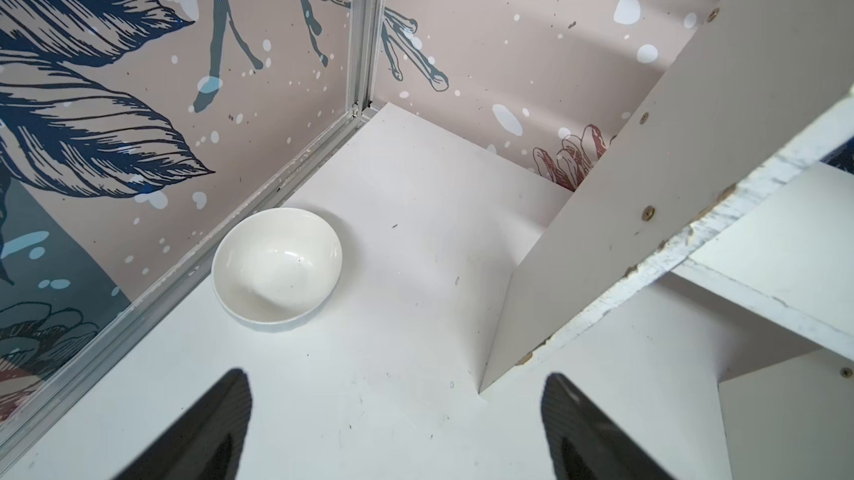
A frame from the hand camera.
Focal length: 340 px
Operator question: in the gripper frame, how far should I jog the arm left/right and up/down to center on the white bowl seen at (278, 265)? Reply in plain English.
You'd move 0.132 m to the left and 0.143 m down.

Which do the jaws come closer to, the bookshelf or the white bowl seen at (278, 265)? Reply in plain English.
That would be the bookshelf.

